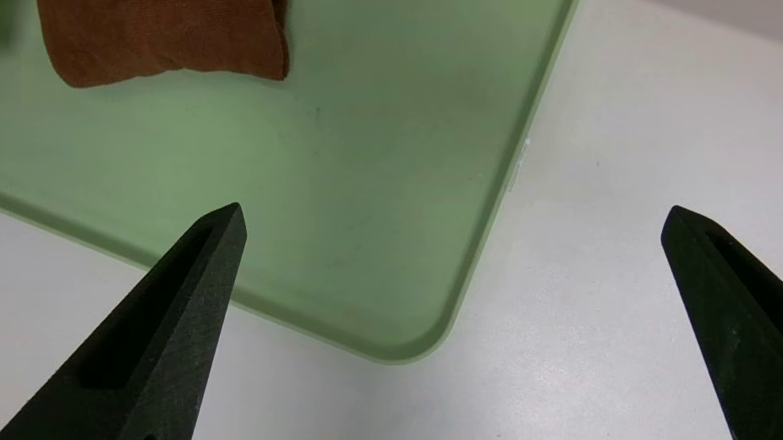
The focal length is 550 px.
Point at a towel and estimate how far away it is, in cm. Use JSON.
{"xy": [157, 7], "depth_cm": 24.8}
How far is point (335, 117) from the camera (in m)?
0.301
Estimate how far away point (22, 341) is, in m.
0.327
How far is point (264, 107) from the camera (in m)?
0.304
